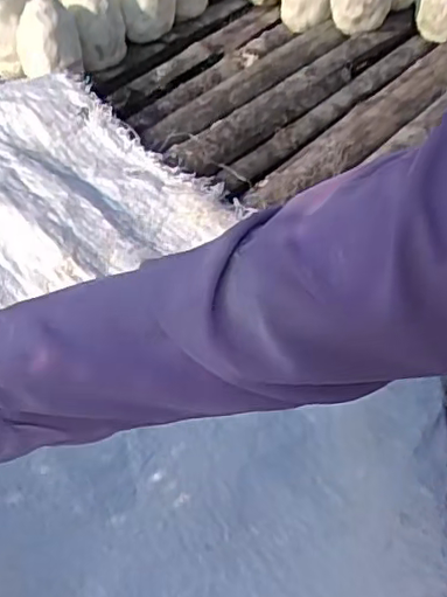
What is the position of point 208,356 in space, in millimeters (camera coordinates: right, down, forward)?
(-8, 30, 363)

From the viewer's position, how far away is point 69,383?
385 millimetres

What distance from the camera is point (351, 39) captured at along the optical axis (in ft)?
3.063

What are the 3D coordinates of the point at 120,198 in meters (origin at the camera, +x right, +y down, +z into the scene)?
(-0.113, -0.110, 0.790)

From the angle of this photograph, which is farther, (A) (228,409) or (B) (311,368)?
(A) (228,409)

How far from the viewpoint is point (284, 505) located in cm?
53.4

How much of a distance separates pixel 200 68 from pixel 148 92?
8.0 cm

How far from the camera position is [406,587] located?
1.442 feet

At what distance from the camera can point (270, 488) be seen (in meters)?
0.545

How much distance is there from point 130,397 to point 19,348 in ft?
0.224

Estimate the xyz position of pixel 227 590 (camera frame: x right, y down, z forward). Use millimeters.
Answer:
(3, 212, 502)

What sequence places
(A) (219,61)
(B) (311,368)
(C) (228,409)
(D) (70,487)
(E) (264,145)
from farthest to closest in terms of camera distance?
(A) (219,61)
(E) (264,145)
(D) (70,487)
(C) (228,409)
(B) (311,368)

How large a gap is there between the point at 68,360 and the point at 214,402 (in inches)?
3.26

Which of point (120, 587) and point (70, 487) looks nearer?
point (120, 587)

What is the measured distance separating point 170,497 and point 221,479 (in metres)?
0.043

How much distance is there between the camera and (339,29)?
0.953 m

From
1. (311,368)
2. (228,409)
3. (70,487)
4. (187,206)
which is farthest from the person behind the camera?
(187,206)

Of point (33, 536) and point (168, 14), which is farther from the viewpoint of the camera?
point (168, 14)

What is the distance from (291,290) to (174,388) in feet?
0.323

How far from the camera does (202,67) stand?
966 mm

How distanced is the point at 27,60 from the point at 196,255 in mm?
608

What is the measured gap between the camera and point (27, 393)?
39.0 cm

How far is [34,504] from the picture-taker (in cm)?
55.9
